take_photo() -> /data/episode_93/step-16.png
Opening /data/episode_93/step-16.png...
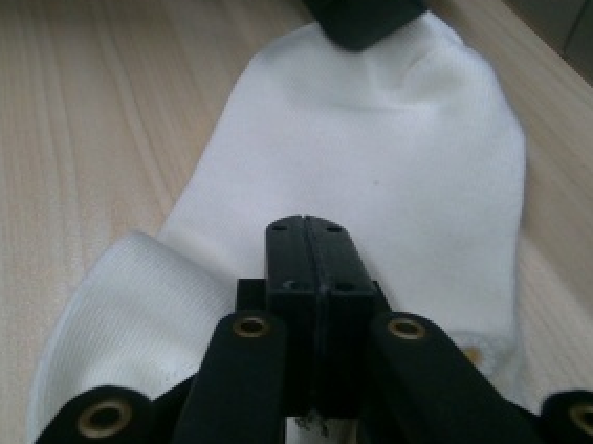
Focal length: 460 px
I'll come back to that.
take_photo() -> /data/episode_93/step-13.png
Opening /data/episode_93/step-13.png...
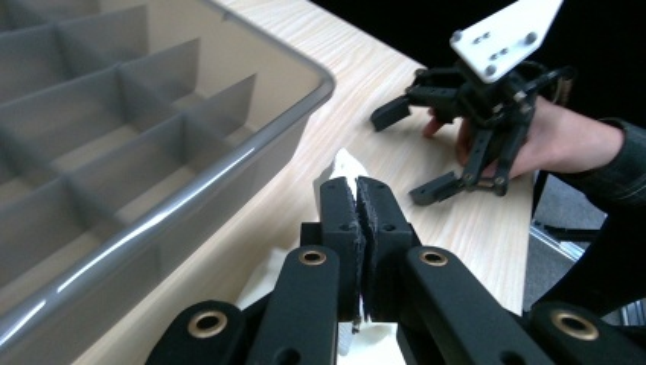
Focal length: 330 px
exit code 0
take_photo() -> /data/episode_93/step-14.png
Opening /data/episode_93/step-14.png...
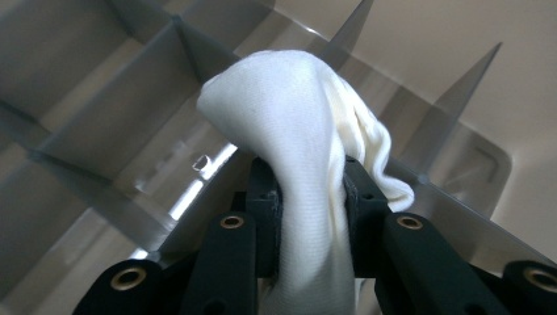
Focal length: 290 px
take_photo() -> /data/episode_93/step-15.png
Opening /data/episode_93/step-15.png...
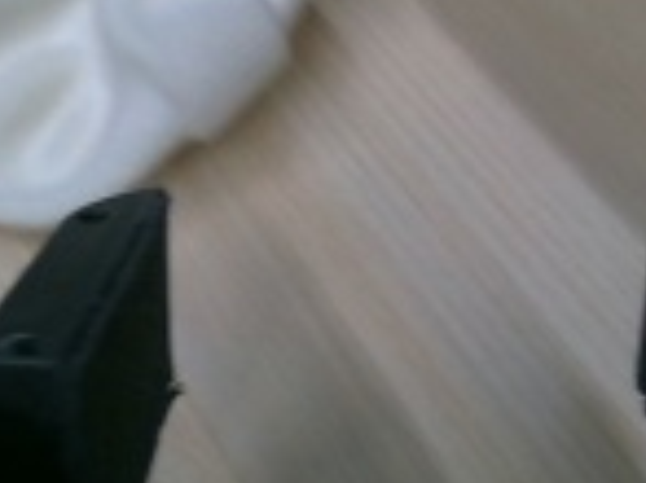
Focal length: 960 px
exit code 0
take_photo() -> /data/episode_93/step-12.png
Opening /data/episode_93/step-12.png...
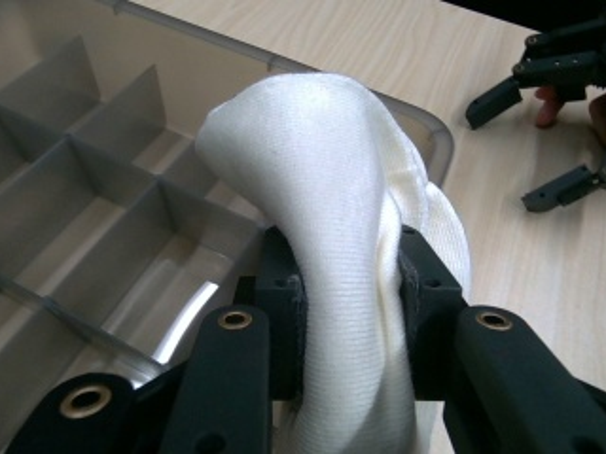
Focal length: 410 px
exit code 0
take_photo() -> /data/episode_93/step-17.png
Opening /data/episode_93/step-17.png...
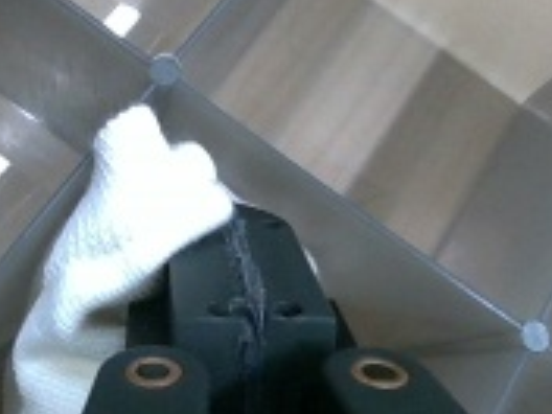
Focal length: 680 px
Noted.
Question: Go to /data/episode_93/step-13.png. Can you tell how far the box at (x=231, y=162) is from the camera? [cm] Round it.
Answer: 15 centimetres, roughly.

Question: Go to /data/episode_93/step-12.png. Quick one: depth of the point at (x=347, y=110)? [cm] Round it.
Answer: That's 9 centimetres.

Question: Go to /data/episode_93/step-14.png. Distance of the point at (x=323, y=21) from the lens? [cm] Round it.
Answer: 17 centimetres, roughly.

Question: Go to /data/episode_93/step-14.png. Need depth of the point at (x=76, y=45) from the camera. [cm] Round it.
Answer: The camera is 15 centimetres from the point at (x=76, y=45).

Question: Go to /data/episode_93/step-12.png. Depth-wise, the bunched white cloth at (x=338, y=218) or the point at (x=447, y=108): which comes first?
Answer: The bunched white cloth at (x=338, y=218) is nearer the lens.

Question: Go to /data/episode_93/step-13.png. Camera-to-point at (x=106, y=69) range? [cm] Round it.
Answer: Roughly 21 centimetres from the viewpoint.

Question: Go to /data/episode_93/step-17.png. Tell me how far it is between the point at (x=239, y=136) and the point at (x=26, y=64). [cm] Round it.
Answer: Estimated: 5 centimetres.

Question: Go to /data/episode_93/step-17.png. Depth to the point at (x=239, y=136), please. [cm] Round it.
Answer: 9 centimetres from the camera.

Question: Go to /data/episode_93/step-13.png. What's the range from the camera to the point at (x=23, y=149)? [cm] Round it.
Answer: 16 centimetres or so.

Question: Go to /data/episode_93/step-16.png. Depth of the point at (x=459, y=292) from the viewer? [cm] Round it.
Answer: 10 centimetres or so.

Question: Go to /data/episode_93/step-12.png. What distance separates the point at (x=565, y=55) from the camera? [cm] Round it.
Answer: The camera is 28 centimetres from the point at (x=565, y=55).

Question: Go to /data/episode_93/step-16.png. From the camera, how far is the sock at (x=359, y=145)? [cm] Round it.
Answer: The sock at (x=359, y=145) sits about 12 centimetres away.

